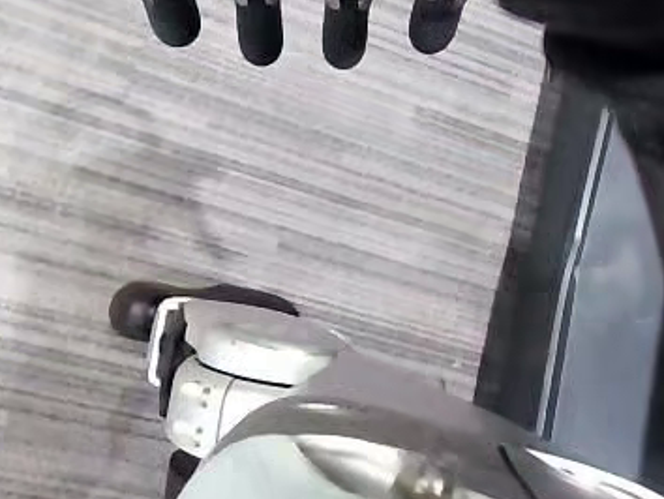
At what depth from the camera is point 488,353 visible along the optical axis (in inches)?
25.67

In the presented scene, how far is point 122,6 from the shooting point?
0.560 m

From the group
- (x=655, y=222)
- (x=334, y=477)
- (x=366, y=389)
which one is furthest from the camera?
(x=366, y=389)

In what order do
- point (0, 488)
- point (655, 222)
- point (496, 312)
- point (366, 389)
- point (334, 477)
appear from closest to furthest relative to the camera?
point (655, 222)
point (334, 477)
point (366, 389)
point (0, 488)
point (496, 312)

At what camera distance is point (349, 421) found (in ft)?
0.476

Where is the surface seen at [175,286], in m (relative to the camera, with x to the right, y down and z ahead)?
(-0.154, 0.035, 0.572)

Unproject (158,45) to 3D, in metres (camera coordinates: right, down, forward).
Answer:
(-0.178, -0.209, 0.569)

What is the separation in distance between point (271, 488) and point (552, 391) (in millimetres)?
446

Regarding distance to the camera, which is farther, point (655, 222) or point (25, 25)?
point (25, 25)

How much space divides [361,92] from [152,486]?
0.449 metres

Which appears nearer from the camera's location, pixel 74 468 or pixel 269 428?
pixel 269 428

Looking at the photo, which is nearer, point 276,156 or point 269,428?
point 269,428

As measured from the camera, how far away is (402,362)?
629 mm

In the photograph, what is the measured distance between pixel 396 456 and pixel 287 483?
0.083 feet

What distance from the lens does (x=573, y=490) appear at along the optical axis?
0.453ft

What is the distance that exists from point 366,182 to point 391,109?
89mm

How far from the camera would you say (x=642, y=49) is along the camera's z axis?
2.53 inches

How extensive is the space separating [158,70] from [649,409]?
0.569 m

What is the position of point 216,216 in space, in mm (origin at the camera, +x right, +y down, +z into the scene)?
(-117, -34, 583)

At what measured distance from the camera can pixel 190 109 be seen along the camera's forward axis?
577 mm

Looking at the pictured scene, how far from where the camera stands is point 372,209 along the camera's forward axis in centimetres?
62.5

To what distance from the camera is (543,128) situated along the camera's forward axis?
675 millimetres

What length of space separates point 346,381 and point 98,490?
0.436 m
